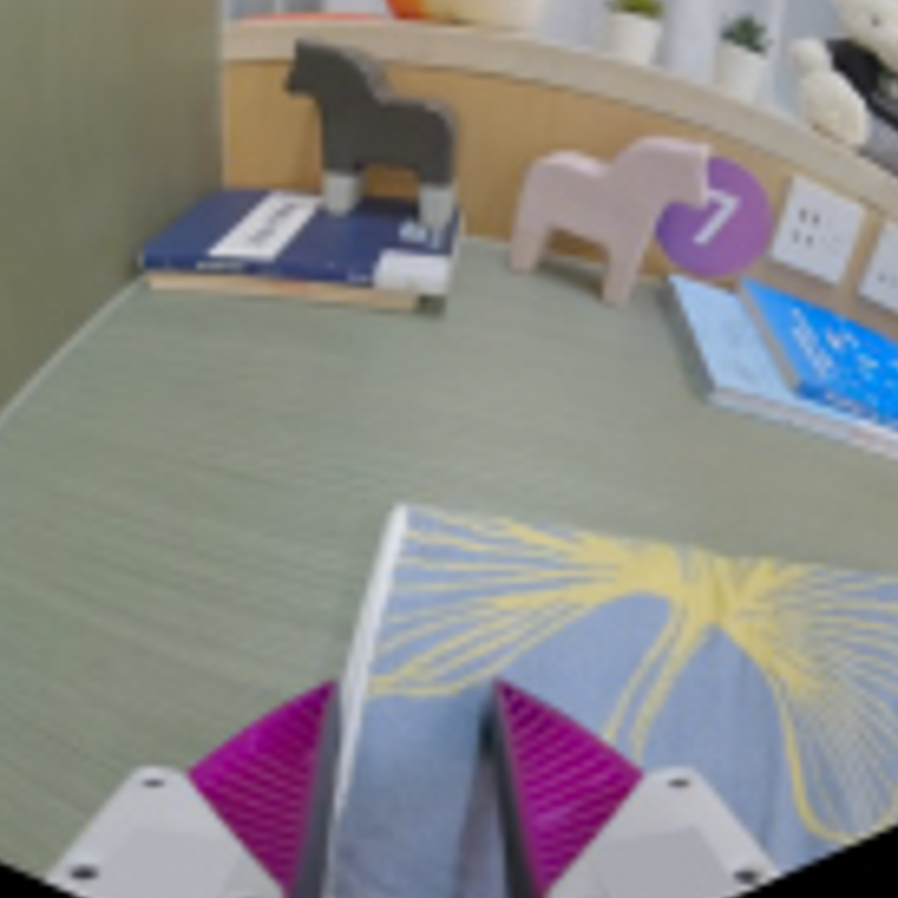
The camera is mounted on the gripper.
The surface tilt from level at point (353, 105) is 90°.
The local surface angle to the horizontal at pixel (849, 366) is 1°.
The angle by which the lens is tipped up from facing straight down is 47°.
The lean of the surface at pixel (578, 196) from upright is 1°.
